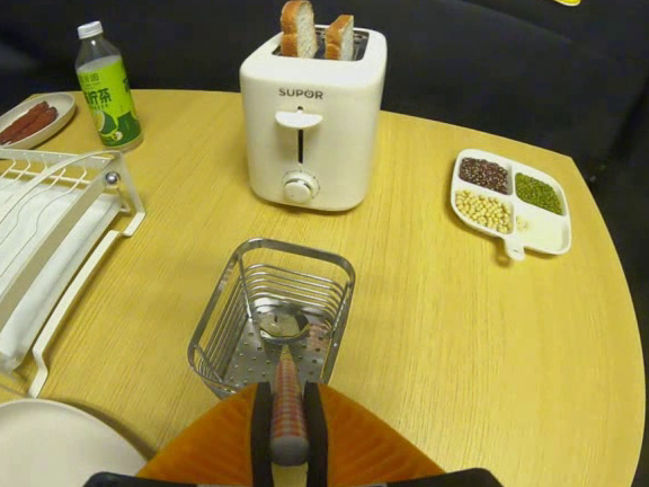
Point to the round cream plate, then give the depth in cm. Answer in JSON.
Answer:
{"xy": [41, 467], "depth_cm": 16.6}

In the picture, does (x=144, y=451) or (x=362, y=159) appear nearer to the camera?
(x=144, y=451)

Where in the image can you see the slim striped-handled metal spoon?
(289, 388)

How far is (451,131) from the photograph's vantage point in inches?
20.24

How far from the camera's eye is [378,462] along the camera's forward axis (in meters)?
0.084

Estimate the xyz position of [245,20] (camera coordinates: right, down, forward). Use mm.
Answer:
(-122, -424, 496)

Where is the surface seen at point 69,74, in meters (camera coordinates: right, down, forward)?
(-0.542, -0.425, 0.577)

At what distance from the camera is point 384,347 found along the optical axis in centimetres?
27.7

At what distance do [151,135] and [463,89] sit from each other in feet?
1.736

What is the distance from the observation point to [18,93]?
1.978ft

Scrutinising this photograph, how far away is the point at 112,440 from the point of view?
0.193 metres

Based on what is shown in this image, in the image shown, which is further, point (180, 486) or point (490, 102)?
point (490, 102)

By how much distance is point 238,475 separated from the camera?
0.075 meters

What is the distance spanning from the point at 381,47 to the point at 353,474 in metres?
0.397

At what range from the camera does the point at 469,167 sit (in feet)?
1.395

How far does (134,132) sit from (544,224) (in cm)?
53.1

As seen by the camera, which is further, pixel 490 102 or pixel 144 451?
pixel 490 102

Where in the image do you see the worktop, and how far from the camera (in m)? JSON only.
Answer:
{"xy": [463, 331], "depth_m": 0.289}

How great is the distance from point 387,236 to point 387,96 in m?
0.383

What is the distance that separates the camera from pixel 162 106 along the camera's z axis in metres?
0.534

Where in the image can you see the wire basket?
(272, 315)
